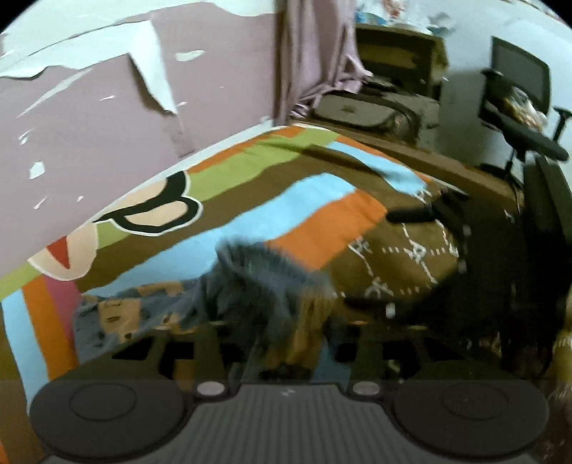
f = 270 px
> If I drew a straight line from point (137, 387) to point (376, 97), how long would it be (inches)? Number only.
30.0
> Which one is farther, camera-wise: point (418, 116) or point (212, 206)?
point (418, 116)
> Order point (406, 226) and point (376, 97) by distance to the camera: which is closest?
point (406, 226)
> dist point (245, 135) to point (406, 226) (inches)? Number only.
17.7
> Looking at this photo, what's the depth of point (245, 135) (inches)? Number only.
23.9
